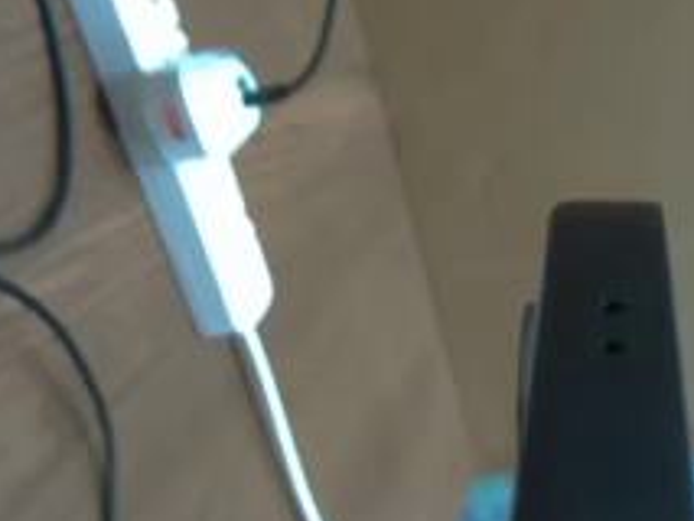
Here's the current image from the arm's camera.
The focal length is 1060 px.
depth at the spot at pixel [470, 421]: 1.085 m.
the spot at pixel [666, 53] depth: 0.893 m.
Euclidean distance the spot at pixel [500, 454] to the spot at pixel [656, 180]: 0.340 m.
